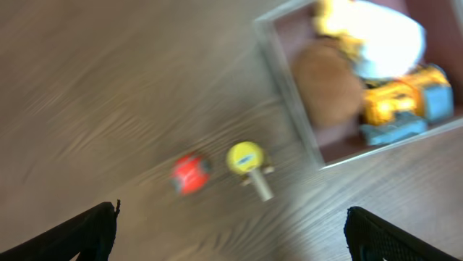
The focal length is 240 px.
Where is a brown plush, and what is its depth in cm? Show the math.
Pixel: (330, 86)
Edge pixels: (312, 41), (344, 121)
Apparent size = √((344 - 312)² + (121 - 41)²) = 86 px
True size ≈ 11.0 cm
Distance from the camera = focal length × true size / apparent size = 240 × 11.0 / 86 = 30.7 cm
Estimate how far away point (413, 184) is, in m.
0.35
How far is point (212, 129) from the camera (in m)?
0.39
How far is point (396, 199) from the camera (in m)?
0.36
